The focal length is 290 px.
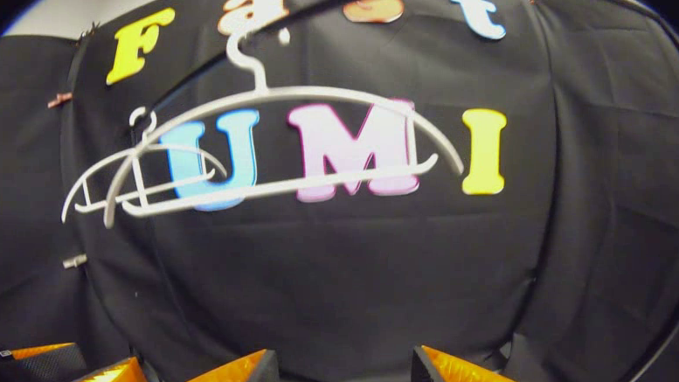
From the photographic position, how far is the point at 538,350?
2.757 ft

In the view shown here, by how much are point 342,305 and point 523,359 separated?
978 mm

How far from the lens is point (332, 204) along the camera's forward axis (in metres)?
0.792

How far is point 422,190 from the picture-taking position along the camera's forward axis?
798mm

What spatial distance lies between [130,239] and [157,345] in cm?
49.5

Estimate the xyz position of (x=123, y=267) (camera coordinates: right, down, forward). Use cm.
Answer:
(-75.7, 26.5, 72.9)

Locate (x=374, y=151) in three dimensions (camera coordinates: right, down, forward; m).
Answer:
(0.097, -0.126, 0.774)

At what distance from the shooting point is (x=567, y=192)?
0.755m

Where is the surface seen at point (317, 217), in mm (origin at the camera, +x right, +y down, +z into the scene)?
(-63, 84, 796)

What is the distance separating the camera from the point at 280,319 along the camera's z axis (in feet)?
2.775

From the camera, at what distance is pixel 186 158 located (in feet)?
2.442

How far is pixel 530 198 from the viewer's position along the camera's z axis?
32.19 inches

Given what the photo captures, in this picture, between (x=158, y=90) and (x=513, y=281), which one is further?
(x=513, y=281)

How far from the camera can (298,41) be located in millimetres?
727

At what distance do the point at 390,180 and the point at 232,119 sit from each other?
492mm

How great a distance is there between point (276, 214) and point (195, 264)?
34.0cm

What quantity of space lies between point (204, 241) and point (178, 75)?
0.609 meters

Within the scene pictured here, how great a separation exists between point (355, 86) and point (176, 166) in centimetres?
58.6

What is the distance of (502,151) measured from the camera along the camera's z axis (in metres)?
0.791
